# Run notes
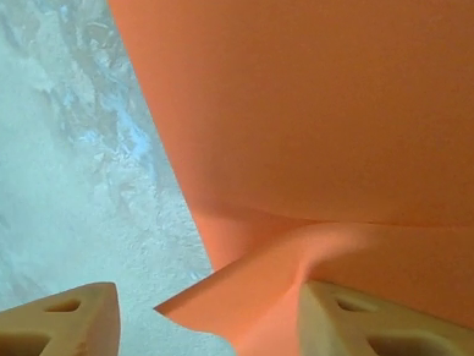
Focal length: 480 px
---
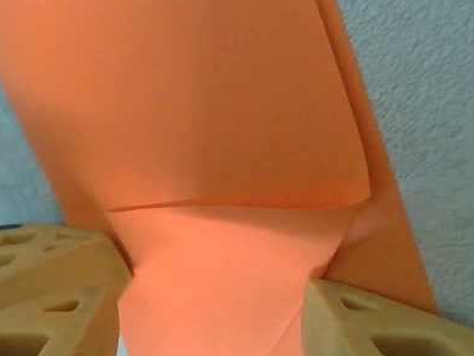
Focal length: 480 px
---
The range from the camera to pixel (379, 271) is 8.5 cm.
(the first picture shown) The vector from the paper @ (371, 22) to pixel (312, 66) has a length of 1.1 cm.
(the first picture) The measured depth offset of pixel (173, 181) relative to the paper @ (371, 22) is 4.8 cm.
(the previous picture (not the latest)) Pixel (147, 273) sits 14.1 cm from the camera.
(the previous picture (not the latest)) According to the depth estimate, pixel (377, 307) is 8.2 cm from the camera.
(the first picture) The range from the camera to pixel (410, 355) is 7.7 cm.
